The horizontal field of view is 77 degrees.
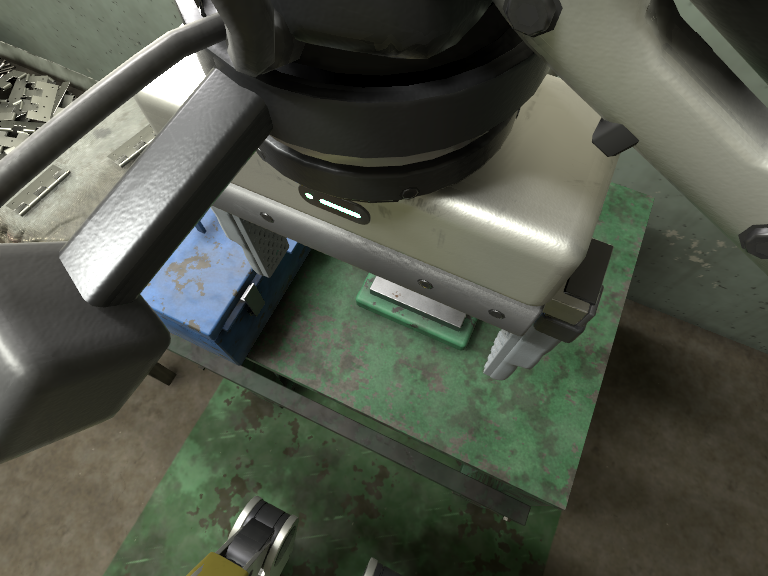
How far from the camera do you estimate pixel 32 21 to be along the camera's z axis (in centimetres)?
171.1

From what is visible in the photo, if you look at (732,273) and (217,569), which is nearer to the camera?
(217,569)

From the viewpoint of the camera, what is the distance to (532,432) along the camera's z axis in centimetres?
74.3

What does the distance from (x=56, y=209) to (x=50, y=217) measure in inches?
0.66

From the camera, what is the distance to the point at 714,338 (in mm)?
1504

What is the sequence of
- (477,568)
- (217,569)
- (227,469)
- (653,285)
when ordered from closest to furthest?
(217,569)
(477,568)
(227,469)
(653,285)

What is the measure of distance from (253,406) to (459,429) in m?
0.851

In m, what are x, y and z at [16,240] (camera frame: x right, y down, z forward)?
(-0.608, -0.079, 0.798)

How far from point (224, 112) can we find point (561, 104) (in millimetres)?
74

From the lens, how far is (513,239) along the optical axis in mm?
97

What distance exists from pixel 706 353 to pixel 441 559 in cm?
100.9

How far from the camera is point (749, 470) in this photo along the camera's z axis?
1.345 m

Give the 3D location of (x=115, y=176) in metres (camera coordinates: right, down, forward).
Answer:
(-0.465, -0.193, 0.835)

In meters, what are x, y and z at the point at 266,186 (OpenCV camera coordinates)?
(-0.030, -0.026, 0.123)

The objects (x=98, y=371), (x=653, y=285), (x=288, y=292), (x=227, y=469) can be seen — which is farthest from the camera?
(x=653, y=285)

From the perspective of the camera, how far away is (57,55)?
183.9cm

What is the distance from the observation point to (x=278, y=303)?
83.0 centimetres

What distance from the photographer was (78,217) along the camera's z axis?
2.649ft

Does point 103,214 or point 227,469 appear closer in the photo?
point 103,214

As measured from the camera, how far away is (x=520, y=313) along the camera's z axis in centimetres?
12.3

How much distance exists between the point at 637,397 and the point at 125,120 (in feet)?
4.865

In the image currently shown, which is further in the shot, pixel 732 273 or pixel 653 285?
pixel 653 285

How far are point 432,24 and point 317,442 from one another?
1414 millimetres
